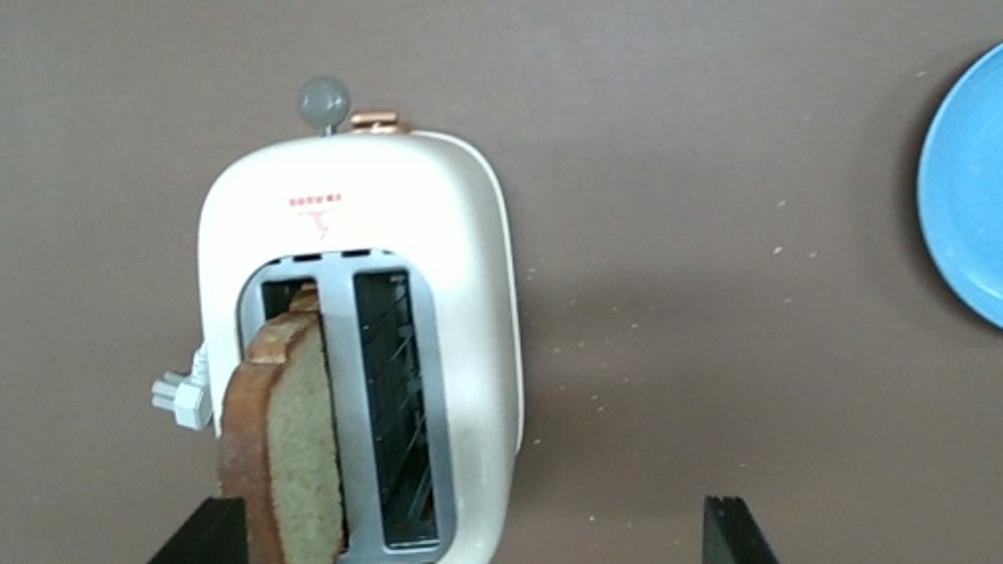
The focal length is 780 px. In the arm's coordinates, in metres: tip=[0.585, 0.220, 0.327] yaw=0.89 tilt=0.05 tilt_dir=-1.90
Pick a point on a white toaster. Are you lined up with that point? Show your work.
White toaster: pixel (463, 329)
Spot straight below the gripper: (537, 260)
Offset right in the picture ≈ -0.027 m
Offset up in the picture ≈ -0.005 m
Picture right, in the arm's axes = (cos(yaw), sin(yaw)) = (cos(0.89), sin(0.89)) = (0.629, 0.777)
Picture up, in the arm's axes = (-sin(yaw), cos(yaw)) = (-0.777, 0.629)
Move = offset right * picture right + offset up * picture up = -0.027 * (0.629, 0.777) + (-0.005) * (-0.777, 0.629) = (-0.013, -0.024) m
Target = tip + move = (0.585, 0.220) + (-0.013, -0.024) = (0.572, 0.196) m
Distance to move = sqrt((-0.013)^2 + (-0.024)^2) = 0.027 m
Lined up (within 0.02 m)? 0.027 >= 0.02, so no
